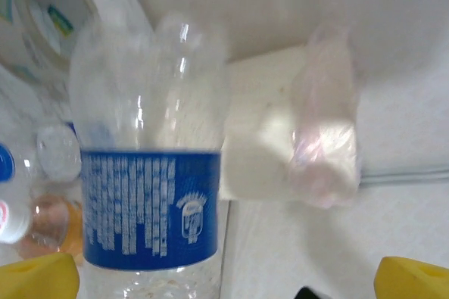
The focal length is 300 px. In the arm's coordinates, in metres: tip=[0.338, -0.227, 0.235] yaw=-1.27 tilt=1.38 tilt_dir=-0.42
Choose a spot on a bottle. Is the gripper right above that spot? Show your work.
Bottle: pixel (152, 194)
Going straight down, the gripper lands at: (173, 269)
Error right in the image: about -0.015 m
Error up in the image: about 0.023 m
Image right, in the arm's axes = (cos(yaw), sin(yaw)) = (cos(-1.27), sin(-1.27)) = (0.296, -0.955)
Image up, in the arm's axes = (-sin(yaw), cos(yaw)) = (0.955, 0.296)
Move = error right * image right + error up * image up = -0.015 * (0.296, -0.955) + 0.023 * (0.955, 0.296) = (0.018, 0.021) m
New position = tip + move = (0.338, -0.227) + (0.018, 0.021) = (0.356, -0.206) m
Distance to move = sqrt(0.018^2 + 0.021^2) = 0.028 m
Lined up (within 0.02 m)? 0.028 >= 0.02, so no
